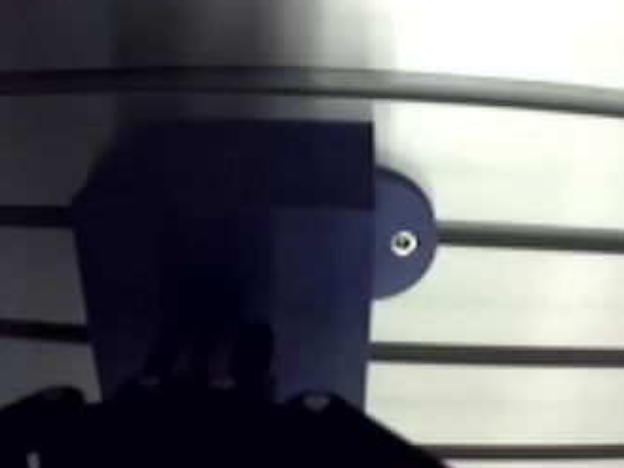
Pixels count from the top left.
(1) Is the surface at x=329, y=6 at less than 10 inches from the camera? True or false?
Solution: true
(2) camera to the surface at x=124, y=179 distance pls
Write numbers in words.
Solution: seven inches
(3) Does the surface at x=613, y=378 sit beyond the 21 inches mark from the camera? True or false?
Solution: false
(4) Is it the surface at x=129, y=345 or the surface at x=503, y=57 that's farther from the camera?
Solution: the surface at x=503, y=57
(5) Does the surface at x=105, y=332 sit beyond the 10 inches mark from the camera? True or false?
Solution: false
(6) Depth to the surface at x=437, y=450, please. Write numbers in words.
Solution: eleven inches
(7) Give me the direct distance from the surface at x=124, y=179 to the surface at x=613, y=378. Write numbers in words.
Solution: eight inches
(8) So how far is the surface at x=437, y=450 from the surface at x=129, y=345? Write numbers in words.
Solution: six inches
